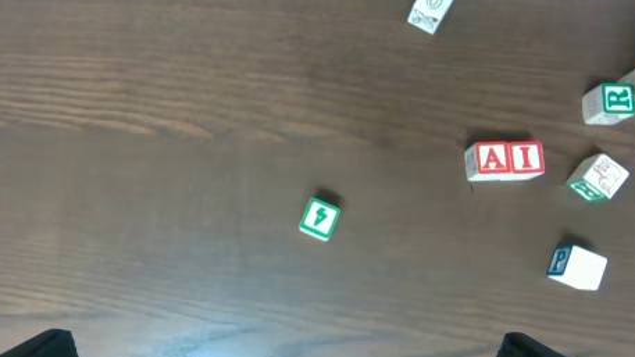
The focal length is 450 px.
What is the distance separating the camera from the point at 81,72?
18.10 inches

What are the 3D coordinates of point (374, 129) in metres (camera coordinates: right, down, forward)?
(0.055, -0.048, 0.455)

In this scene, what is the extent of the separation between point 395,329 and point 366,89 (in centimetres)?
23.4

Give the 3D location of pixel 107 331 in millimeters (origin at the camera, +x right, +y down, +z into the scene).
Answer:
(-200, 145, 409)

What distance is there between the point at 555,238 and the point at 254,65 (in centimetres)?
33.6

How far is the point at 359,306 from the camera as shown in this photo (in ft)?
1.380

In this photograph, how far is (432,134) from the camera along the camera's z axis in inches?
17.95

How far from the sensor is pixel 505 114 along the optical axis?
0.462 m

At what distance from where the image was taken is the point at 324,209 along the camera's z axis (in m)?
0.407

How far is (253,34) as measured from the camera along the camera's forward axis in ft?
1.552

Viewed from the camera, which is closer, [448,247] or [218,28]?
[448,247]

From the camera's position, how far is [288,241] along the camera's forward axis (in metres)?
0.431

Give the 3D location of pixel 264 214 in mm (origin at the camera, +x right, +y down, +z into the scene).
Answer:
(-52, 35, 435)

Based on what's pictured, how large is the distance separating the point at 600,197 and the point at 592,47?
159 mm

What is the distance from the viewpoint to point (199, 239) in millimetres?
429

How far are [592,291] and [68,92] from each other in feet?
1.801

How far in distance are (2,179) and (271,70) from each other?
299 millimetres

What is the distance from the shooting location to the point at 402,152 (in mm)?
452

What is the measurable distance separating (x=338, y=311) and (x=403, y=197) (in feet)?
0.409

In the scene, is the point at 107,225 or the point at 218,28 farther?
the point at 218,28

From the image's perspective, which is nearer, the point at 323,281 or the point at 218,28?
the point at 323,281
